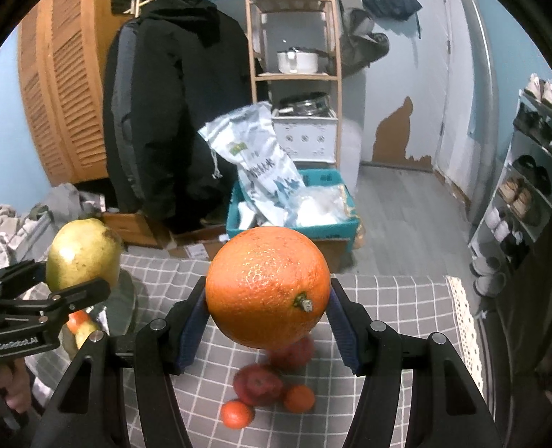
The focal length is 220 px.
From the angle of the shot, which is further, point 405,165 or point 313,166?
point 405,165

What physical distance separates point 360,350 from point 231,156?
536 mm

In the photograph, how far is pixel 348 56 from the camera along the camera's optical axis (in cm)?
58.5

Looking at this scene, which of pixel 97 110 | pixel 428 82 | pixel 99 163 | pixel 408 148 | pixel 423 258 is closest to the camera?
pixel 97 110

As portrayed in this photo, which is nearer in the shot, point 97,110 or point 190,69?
point 190,69

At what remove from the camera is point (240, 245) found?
0.319 feet

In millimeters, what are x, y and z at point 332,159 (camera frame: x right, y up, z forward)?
(199, 228, 745)

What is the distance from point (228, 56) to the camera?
23.83 inches

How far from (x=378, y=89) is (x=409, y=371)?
155.3 cm

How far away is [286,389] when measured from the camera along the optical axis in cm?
24.4

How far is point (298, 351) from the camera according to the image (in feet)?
0.87

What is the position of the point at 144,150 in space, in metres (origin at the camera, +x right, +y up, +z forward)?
(-0.359, 0.204, 0.511)

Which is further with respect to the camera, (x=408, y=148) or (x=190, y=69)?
(x=408, y=148)

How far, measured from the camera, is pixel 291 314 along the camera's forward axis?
84mm

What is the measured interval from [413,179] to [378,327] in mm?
1694

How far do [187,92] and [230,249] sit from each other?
60.4 cm

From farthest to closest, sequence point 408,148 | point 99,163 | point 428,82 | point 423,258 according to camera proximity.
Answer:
point 408,148 → point 428,82 → point 423,258 → point 99,163

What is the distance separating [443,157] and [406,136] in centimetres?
36.9

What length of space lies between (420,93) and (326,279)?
67.80 inches

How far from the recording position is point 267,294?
8.3 cm

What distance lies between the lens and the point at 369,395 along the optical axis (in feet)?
0.14

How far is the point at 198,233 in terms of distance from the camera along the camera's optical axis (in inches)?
34.86

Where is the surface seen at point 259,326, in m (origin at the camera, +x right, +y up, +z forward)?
(-0.006, -0.042, 0.084)
